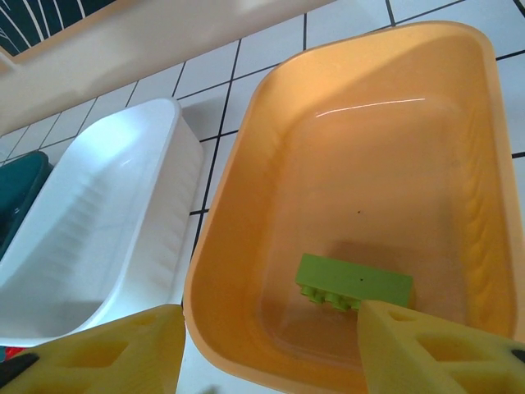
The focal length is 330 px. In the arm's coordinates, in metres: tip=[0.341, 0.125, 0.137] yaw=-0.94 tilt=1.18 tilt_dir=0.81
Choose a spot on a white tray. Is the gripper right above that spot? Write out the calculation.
White tray: pixel (90, 258)
Where the gripper would land: (344, 375)
Gap right in the image ≈ -0.253 m
Gap up in the image ≈ 0.135 m
Image right, in the arm's axes = (cos(yaw), sin(yaw)) = (cos(-0.94), sin(-0.94)) = (0.590, -0.808)
Image up, in the arm's axes = (-sin(yaw), cos(yaw)) = (0.808, 0.590)
Move = gap right × image right + gap up × image up = -0.253 × (0.590, -0.808) + 0.135 × (0.808, 0.590) = (-0.040, 0.284) m
Target = tip + move = (0.341, 0.125) + (-0.040, 0.284) = (0.301, 0.409) m
Distance to move = √((-0.040)² + 0.284²) = 0.287 m
Lined up (within 0.02 m)? 0.287 ≥ 0.02, so no
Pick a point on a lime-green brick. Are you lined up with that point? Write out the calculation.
Lime-green brick: pixel (343, 283)
Where the gripper would land: (344, 375)
Gap right in the image ≈ 0.007 m
Gap up in the image ≈ 0.047 m
Image right, in the arm's axes = (cos(yaw), sin(yaw)) = (cos(-0.94), sin(-0.94)) = (0.590, -0.808)
Image up, in the arm's axes = (-sin(yaw), cos(yaw)) = (0.808, 0.590)
Move = gap right × image right + gap up × image up = 0.007 × (0.590, -0.808) + 0.047 × (0.808, 0.590) = (0.042, 0.022) m
Target = tip + move = (0.341, 0.125) + (0.042, 0.022) = (0.383, 0.147) m
Distance to move = √(0.042² + 0.022²) = 0.047 m
Lined up (within 0.02 m)? 0.047 ≥ 0.02, so no
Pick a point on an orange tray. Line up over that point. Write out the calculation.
Orange tray: pixel (371, 158)
Where the gripper would land: (344, 375)
Gap right in the image ≈ 0.042 m
Gap up in the image ≈ 0.155 m
Image right, in the arm's axes = (cos(yaw), sin(yaw)) = (cos(-0.94), sin(-0.94)) = (0.590, -0.808)
Image up, in the arm's axes = (-sin(yaw), cos(yaw)) = (0.808, 0.590)
Move = gap right × image right + gap up × image up = 0.042 × (0.590, -0.808) + 0.155 × (0.808, 0.590) = (0.150, 0.058) m
Target = tip + move = (0.341, 0.125) + (0.150, 0.058) = (0.491, 0.183) m
Distance to move = √(0.150² + 0.058²) = 0.161 m
Lined up before the move (within 0.02 m)? 0.161 ≥ 0.02, so no
